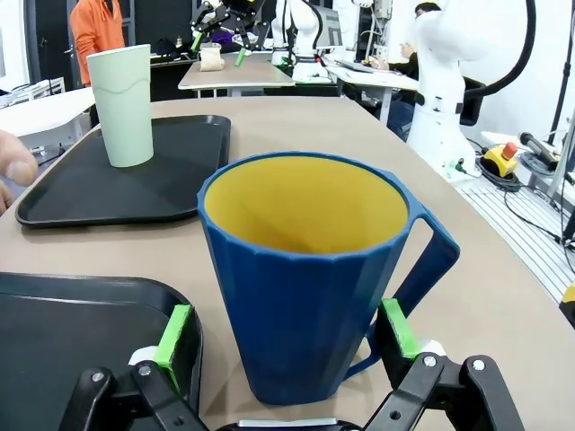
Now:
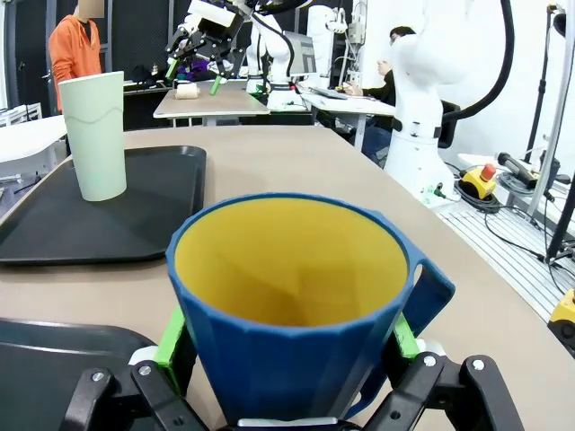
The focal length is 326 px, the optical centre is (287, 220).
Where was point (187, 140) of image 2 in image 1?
[212, 110]
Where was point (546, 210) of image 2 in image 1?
[564, 191]
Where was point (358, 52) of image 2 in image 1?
[384, 27]
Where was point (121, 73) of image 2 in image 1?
[148, 45]
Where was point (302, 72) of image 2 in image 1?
[328, 45]
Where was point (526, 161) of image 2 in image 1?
[550, 142]
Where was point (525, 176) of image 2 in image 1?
[546, 157]
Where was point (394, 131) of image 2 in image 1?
[417, 105]
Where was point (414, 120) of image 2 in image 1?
[436, 95]
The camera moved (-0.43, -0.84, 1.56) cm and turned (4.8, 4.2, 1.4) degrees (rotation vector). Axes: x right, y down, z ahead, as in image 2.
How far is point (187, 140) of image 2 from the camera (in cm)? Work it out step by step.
Match in image 1: (212, 110)
Lens distortion: too large to triangulate
Estimated depth ≈ 63.6 cm
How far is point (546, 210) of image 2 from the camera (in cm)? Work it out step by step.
Match in image 1: (564, 191)
Lens distortion: too large to triangulate
Estimated depth ≈ 66.7 cm
